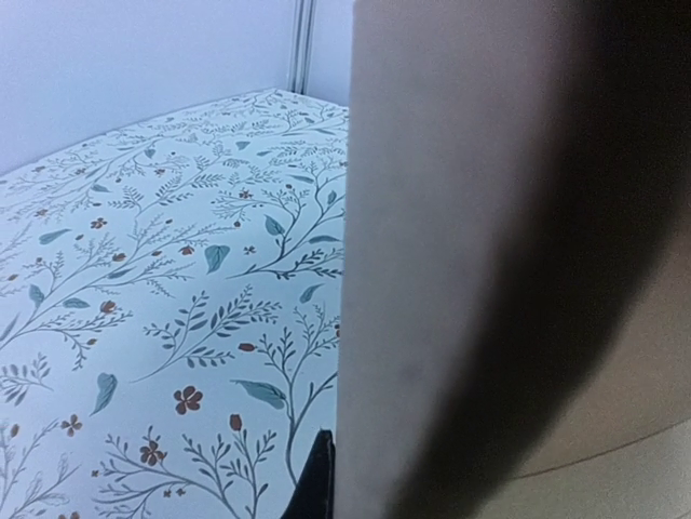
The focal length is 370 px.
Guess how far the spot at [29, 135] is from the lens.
0.345m
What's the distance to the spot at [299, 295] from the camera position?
0.248m
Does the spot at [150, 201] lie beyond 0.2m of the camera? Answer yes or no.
Yes
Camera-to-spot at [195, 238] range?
0.281m
